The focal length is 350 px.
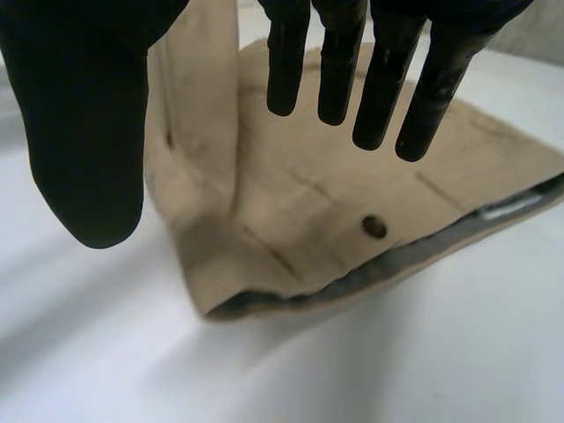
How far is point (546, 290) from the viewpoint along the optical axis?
0.911 ft

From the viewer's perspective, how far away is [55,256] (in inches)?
11.55

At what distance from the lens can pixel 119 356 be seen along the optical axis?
0.24 m

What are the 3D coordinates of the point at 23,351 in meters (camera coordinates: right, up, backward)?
(-0.178, -0.100, -0.240)

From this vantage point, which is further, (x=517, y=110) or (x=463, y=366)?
(x=517, y=110)

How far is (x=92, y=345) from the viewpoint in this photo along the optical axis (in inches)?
9.56

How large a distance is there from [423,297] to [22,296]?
31.4cm

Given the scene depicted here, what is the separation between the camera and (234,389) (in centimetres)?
22.4

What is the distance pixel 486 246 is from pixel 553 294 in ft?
0.20

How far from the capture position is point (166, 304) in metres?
0.26

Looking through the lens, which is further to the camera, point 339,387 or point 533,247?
point 533,247

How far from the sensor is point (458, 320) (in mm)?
260

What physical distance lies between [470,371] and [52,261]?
1.090 ft

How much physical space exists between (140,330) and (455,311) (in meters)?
0.24

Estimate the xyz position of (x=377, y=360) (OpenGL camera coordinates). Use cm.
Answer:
(6.8, -10.5, -23.8)

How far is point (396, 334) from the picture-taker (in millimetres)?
251

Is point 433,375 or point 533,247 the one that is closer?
point 433,375
